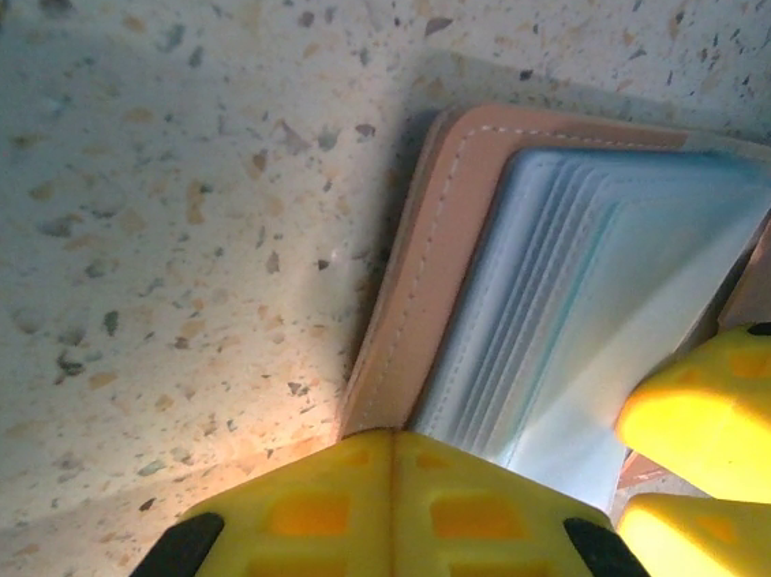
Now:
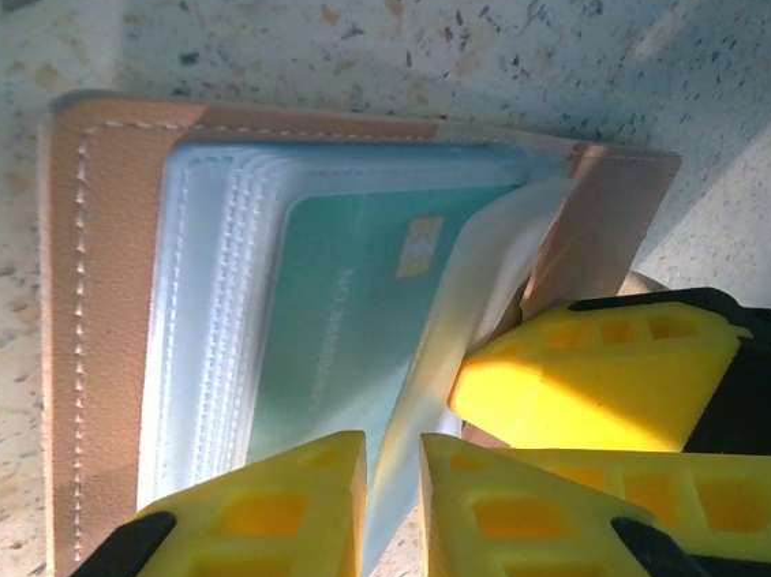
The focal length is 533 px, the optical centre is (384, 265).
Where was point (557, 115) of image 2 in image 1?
[763, 132]
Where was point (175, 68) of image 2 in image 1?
[514, 83]
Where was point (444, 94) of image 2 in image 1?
[686, 111]
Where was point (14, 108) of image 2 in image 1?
[407, 114]
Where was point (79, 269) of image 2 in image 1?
[426, 256]
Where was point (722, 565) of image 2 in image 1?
moved
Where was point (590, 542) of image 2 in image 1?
on the gripper
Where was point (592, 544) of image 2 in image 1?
on the gripper
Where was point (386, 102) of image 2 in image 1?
[644, 118]
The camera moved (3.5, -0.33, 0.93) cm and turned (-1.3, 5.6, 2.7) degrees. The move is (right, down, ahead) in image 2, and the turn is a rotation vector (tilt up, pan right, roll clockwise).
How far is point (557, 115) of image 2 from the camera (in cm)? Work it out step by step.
In image 1: (763, 132)
Lens distortion: small
With the camera's turn undone = (763, 132) rotated by (1.3, -5.6, -2.7) degrees = (685, 112)
Shift in x = 685 - 557 = 128 px
Pixels from centre = 685 - 384 = 301 px
Depth = (focal length × move right - pixels from centre × move ahead) / shift = (533 × 3.5 - 301 × 0.93) / 128 = (1865.5 - 279.93) / 128 = 1585.57 / 128 = 12.4 cm
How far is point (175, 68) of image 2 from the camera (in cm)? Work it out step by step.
In image 1: (514, 83)
Lens distortion: small
With the camera's turn undone = (514, 83) rotated by (1.3, -5.6, -2.7) degrees = (452, 68)
Shift in x = 452 - 175 = 277 px
Pixels from centre = 452 - 384 = 68 px
Depth = (focal length × move right - pixels from centre × move ahead) / shift = (533 × 3.5 - 68 × 0.93) / 277 = (1865.5 - 63.24) / 277 = 1802.26 / 277 = 6.5 cm
